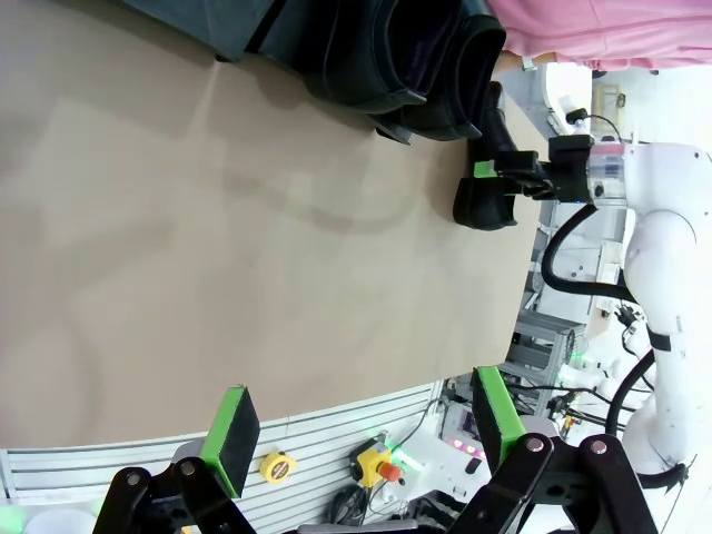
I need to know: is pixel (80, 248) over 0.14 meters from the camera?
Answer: yes
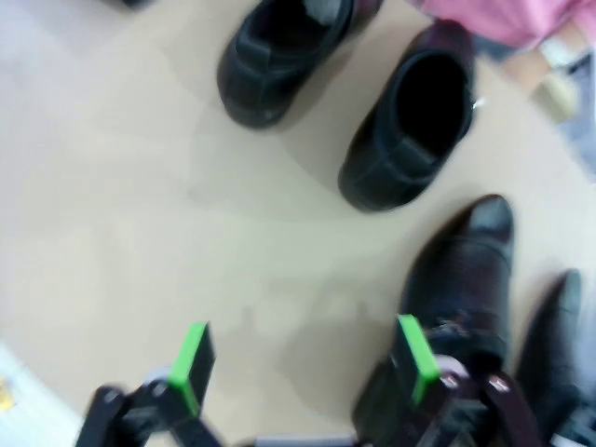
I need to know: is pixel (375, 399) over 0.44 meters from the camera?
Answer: no
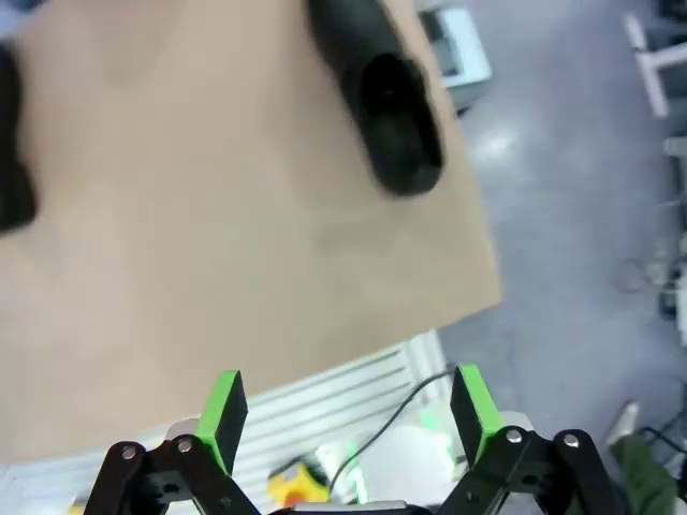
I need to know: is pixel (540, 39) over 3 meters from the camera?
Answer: no
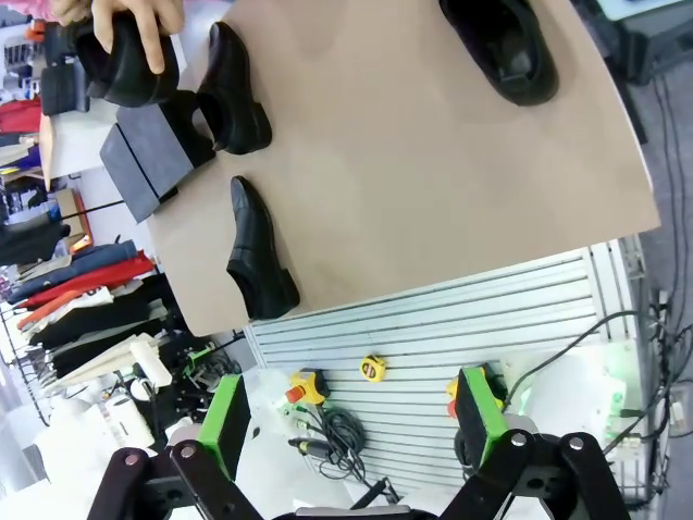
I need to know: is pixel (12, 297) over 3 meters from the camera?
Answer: no
